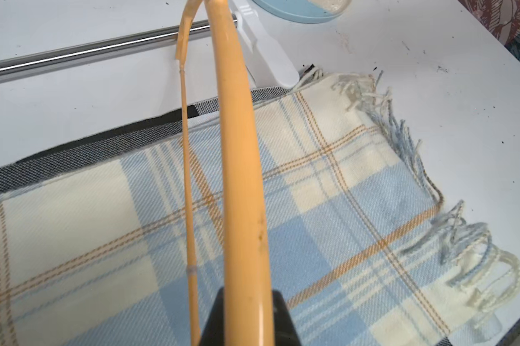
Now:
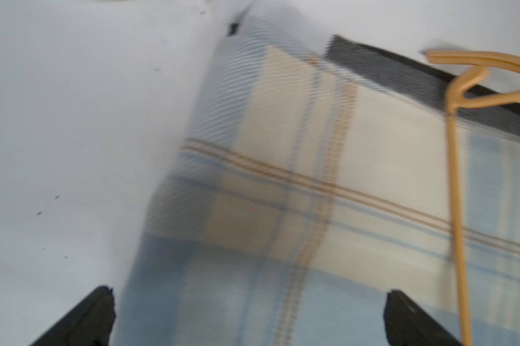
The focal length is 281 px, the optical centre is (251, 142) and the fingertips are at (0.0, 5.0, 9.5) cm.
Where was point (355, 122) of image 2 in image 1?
[10, 230]
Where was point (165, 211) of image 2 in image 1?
out of view
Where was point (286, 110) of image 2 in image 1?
out of view
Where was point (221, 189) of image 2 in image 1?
out of view
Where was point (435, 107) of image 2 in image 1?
[86, 165]
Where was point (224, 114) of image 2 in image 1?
out of view
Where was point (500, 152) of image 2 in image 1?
[146, 159]
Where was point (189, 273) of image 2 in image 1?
out of view
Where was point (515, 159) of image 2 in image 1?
[157, 157]
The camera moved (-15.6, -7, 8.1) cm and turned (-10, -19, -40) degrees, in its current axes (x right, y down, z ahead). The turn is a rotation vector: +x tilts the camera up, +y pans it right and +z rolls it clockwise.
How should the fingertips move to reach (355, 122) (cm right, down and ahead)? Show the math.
Same point in image 1: (10, 230)
Lens distortion: small
With the camera's turn undone = (10, 230) rotated by (10, 19, 40) degrees = (148, 56)
Parallax in x = 148 - 355 = -207 px
Pixels from centre = 148 - 251 = -103 px
Depth = (focal length · move right - pixels from centre · move ahead) / parallax = (281 · (-15.6) - (-103) · 8.1) / (-207) = (-4383.6 - (-834.3)) / (-207) = -3549.3 / (-207) = 17.1 cm
Right of the camera = (x - centre x) · depth / focal length = (355 - 251) · 17.1 / 281 = 6.3 cm
Down from the camera = (y - centre y) · depth / focal length = (122 - 142) · 17.1 / 281 = -1.2 cm
Offset = (right, down, depth) - fingertips = (6.3, -1.2, 17.1) - (0.0, 5.0, 9.5) = (6.3, -6.2, 7.6) cm
Would the fingertips close on that exact spot? no
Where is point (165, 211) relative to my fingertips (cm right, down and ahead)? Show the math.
Same point in image 1: out of view, so can't triangulate
Depth by eye ≈ 14.2 cm
Right of the camera ≈ -4.4 cm
Down from the camera ≈ 3.3 cm
Offset = (right, down, depth) - fingertips = (-4.4, 3.3, 14.2) - (0.0, 5.0, 9.5) = (-4.4, -1.7, 4.7) cm
Would the fingertips close on that exact spot? no
